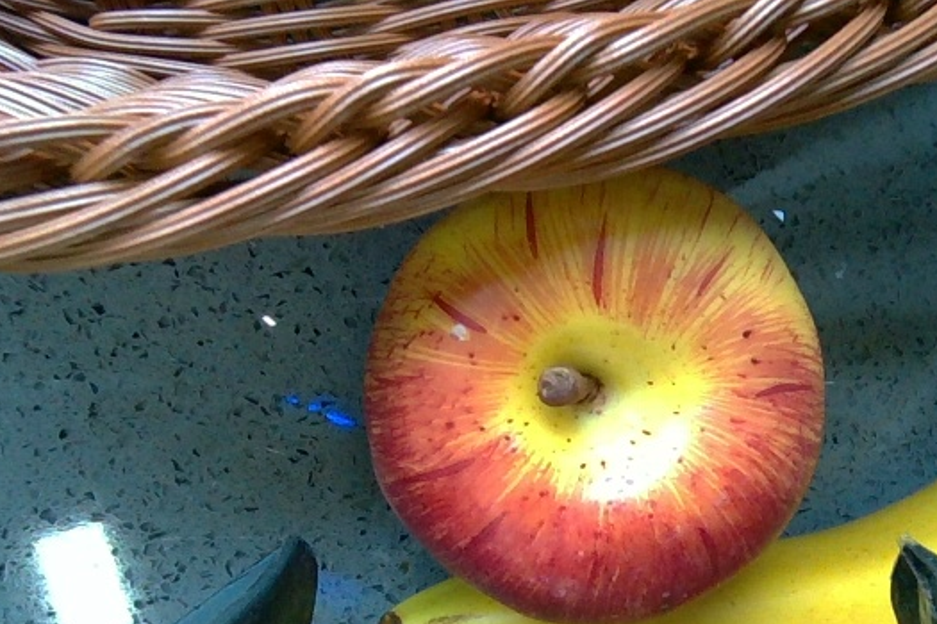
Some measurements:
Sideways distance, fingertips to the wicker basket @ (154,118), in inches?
Left by 2.0 inches
